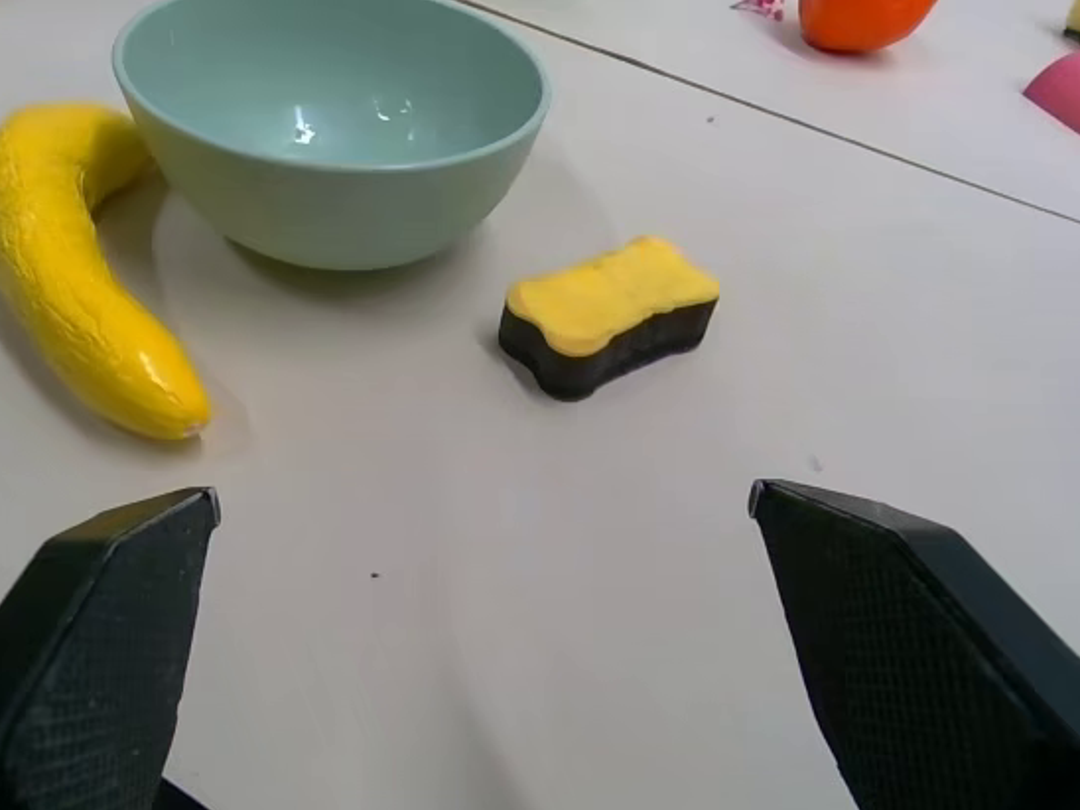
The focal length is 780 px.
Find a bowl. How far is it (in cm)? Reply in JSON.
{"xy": [341, 135], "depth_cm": 28.9}
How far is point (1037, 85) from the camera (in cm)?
44.8
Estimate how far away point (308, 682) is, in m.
0.17
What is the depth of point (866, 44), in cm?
44.4
